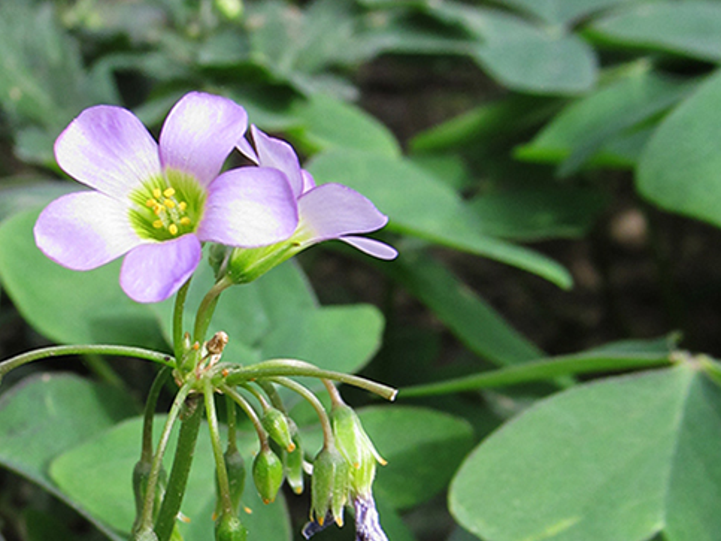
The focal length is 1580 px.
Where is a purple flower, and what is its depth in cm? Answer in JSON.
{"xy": [158, 196], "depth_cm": 12.2}
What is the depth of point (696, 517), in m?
0.160
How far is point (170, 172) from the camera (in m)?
0.121
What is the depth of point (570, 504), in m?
0.158
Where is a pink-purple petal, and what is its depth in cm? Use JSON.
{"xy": [108, 151], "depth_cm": 11.9}
